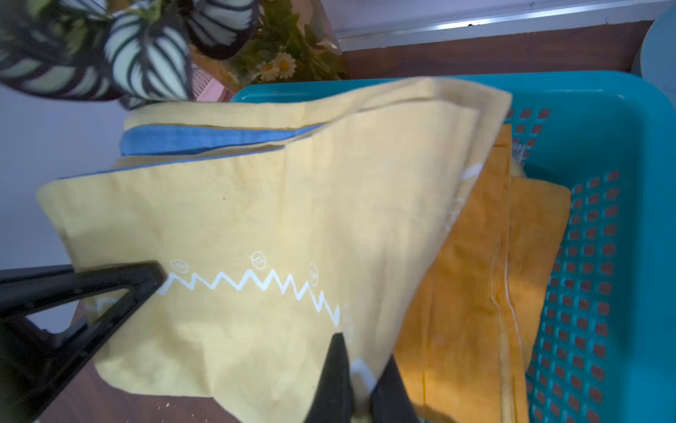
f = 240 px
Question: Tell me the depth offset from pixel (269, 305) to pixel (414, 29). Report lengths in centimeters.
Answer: 17.7 cm

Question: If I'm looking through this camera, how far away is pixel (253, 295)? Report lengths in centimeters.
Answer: 15.5 cm

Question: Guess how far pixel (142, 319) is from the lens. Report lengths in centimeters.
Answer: 16.0 cm

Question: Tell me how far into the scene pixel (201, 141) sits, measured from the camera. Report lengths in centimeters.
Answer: 13.8 cm

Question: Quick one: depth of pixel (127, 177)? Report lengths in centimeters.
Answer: 13.9 cm

